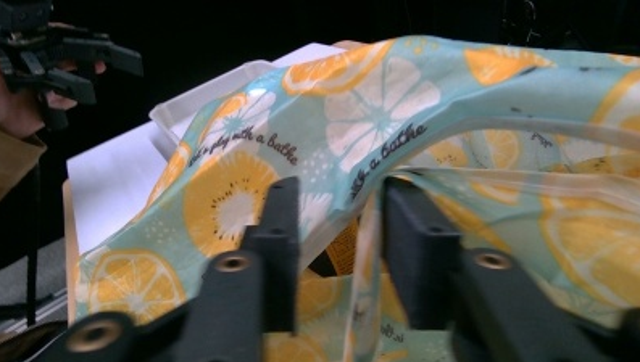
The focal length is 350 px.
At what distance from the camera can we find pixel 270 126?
15.2 cm

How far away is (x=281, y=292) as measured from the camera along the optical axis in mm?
79

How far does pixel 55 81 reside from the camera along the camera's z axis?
31.7 cm

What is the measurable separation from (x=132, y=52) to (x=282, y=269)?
1.337 feet

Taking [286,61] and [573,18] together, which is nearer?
[286,61]

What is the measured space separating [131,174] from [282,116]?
15.61 inches

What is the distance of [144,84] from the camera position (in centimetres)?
109.4

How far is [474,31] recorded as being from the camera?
1539mm

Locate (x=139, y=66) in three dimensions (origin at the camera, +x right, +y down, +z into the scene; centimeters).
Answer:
(-20.5, -13.0, 39.1)

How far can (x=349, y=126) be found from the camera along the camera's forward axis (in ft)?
0.446

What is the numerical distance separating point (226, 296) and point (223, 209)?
3.82 inches

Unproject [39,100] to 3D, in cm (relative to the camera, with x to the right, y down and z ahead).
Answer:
(-31.9, -9.2, 38.6)

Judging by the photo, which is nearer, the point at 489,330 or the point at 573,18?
the point at 489,330

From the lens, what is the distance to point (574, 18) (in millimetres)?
1705

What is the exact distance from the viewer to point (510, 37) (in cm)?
163.1

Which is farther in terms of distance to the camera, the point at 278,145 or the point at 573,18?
the point at 573,18

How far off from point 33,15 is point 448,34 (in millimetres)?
1604
